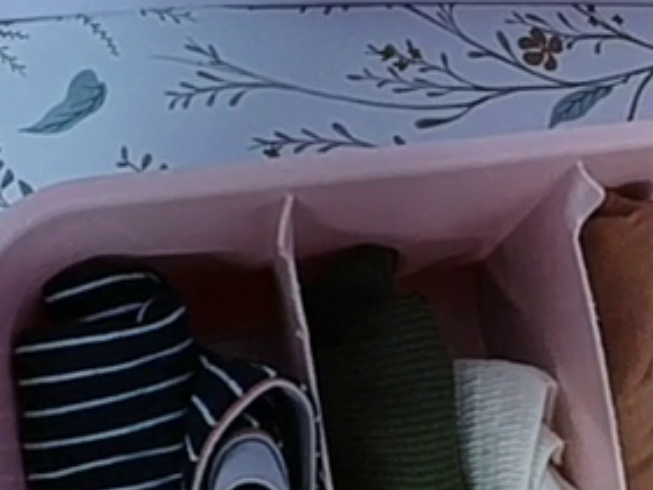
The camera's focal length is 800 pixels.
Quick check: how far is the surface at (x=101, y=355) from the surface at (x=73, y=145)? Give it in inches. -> roughly 3.9 inches
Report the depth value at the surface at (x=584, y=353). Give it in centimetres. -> roughly 15.9 centimetres
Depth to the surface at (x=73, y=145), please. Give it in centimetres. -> roughly 22.2 centimetres
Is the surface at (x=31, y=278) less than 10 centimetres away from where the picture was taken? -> no
